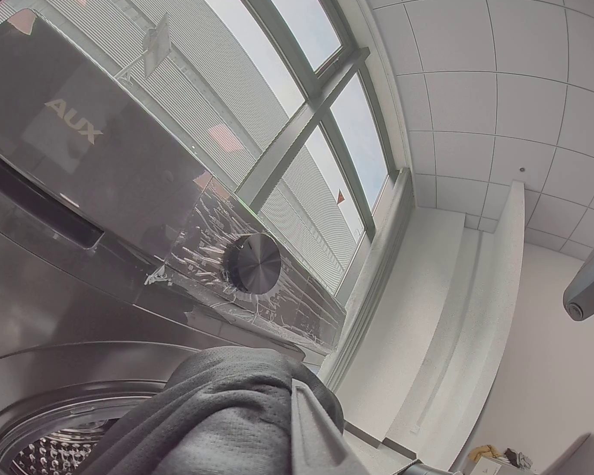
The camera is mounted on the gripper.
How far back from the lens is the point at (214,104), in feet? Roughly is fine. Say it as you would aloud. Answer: Three feet
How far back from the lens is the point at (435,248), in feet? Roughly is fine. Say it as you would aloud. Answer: Eight feet
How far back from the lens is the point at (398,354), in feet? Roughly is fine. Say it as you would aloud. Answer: Six feet
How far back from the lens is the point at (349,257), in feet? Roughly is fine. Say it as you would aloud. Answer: Seven feet
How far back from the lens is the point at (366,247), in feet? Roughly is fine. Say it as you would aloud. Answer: Seven feet
